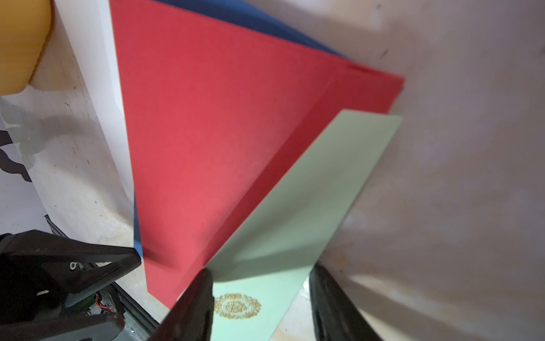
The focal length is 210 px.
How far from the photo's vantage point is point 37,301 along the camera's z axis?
0.159 m

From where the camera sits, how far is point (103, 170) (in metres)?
0.197

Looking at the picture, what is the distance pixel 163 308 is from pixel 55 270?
12.1cm

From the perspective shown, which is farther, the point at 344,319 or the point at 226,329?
the point at 226,329

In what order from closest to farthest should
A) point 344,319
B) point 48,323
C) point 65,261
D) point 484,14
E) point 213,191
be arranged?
1. point 484,14
2. point 344,319
3. point 213,191
4. point 48,323
5. point 65,261

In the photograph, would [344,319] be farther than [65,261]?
No

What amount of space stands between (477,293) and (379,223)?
1.25 inches

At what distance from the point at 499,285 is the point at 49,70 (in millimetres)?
324

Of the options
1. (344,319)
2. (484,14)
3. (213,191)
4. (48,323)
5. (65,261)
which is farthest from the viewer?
(65,261)

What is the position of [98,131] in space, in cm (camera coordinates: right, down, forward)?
(-14.9, -3.1, 17.0)

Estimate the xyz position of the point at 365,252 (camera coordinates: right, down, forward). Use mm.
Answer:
(36, 29, 84)

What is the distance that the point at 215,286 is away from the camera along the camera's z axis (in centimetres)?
10.5

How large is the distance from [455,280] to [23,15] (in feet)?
0.860

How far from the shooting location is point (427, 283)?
0.076m

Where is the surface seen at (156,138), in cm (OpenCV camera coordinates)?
(-5.6, -1.4, 9.7)

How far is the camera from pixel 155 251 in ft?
0.518

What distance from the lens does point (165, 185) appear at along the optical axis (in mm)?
111

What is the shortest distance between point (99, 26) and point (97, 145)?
102 millimetres

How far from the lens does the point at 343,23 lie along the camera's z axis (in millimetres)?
58

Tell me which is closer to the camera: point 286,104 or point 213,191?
point 286,104

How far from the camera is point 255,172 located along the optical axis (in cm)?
8.2

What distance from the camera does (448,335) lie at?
0.079 m

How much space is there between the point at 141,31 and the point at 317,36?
6.4cm
